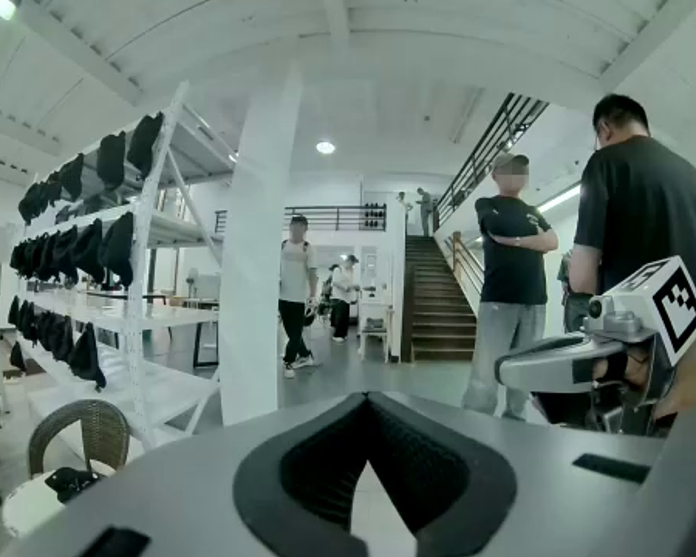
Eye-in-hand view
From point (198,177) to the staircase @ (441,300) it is 357.0 centimetres.
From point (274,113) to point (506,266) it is 145.6 centimetres.
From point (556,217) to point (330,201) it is 477.9 centimetres.
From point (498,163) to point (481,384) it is 122.0 centimetres.
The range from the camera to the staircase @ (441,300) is 365.6 centimetres.
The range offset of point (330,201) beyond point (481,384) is 466.6 centimetres.
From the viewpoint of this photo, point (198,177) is 125.3 centimetres away.
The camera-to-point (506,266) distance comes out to 104.7 centimetres.
